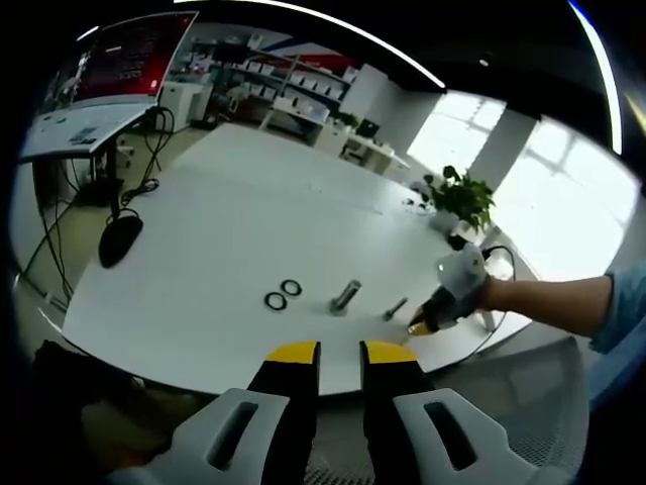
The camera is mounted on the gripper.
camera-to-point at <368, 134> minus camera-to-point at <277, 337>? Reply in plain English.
331.0 centimetres behind.
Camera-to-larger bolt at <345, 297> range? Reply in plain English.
Around 32.9 centimetres.
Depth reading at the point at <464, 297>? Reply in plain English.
Its depth is about 27.5 centimetres.
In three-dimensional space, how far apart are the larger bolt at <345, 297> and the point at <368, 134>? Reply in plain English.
Approximately 393.6 centimetres.
